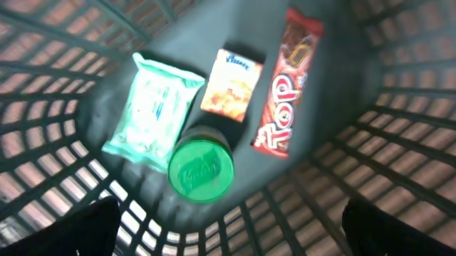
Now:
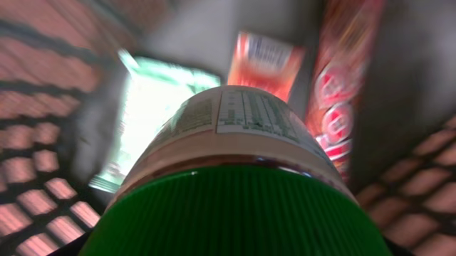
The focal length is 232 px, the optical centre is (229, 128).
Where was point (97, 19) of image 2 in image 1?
[125, 34]
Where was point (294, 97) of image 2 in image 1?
[256, 94]
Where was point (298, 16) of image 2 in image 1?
[263, 36]
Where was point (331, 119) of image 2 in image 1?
[280, 112]
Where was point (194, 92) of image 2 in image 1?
[185, 87]
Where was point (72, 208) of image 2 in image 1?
[89, 164]
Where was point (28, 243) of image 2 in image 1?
[65, 182]
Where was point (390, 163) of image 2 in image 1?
[318, 146]
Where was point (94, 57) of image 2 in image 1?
[116, 56]
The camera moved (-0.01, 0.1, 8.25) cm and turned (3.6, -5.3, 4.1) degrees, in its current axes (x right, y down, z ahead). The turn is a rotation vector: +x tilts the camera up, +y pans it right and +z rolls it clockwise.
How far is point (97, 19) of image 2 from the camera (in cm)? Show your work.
Same point in image 1: (125, 34)
Lens distortion: small
Without the rotation = (125, 34) rotated by (-3.6, 5.3, -4.1) degrees = (146, 60)
Disparity in x = 146 − 97 = 49 px
Pixels from centre = 146 − 229 = -83 px
Depth = (focal length × move right − pixels from centre × move ahead) ÷ disparity = (232 × (-0.01) − (-83) × 8.25) ÷ 49 = (-2.32 − (-684.75)) ÷ 49 = 682.43 ÷ 49 = 13.9 cm
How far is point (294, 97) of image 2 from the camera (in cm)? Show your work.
Same point in image 1: (256, 94)
Lens distortion: small
Without the rotation = (256, 94) rotated by (-3.6, 5.3, -4.1) degrees = (276, 106)
Disparity in x = 276 − 294 = -18 px
Pixels from centre = 276 − 229 = 47 px
Depth = (focal length × move right − pixels from centre × move ahead) ÷ disparity = (232 × (-0.01) − 47 × 8.25) ÷ (-18) = (-2.32 − 387.75) ÷ (-18) = -390.07 ÷ (-18) = 21.7 cm
